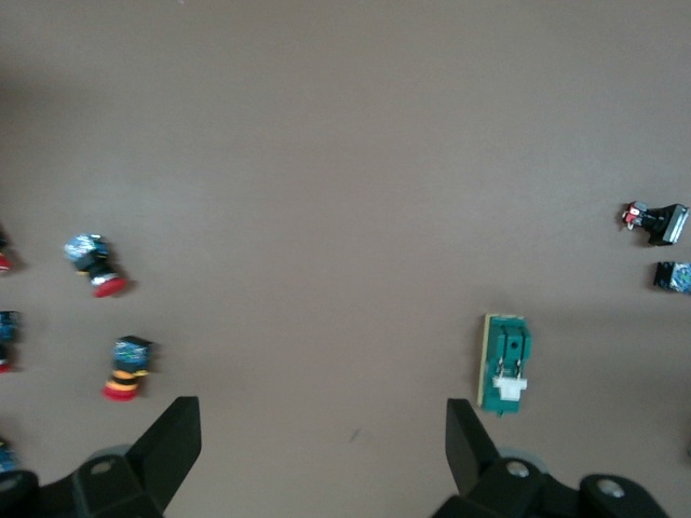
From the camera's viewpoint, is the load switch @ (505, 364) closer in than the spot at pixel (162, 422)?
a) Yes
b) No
b) No

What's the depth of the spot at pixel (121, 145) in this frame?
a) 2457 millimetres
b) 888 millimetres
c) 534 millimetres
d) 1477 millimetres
c) 534 millimetres

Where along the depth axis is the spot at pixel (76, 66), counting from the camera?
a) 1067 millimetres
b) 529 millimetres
b) 529 millimetres

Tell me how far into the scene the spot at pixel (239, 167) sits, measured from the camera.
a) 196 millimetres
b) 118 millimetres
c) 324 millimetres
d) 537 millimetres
d) 537 millimetres

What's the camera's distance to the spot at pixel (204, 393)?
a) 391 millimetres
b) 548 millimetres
b) 548 millimetres

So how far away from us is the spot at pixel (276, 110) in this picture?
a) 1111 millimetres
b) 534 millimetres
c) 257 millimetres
b) 534 millimetres

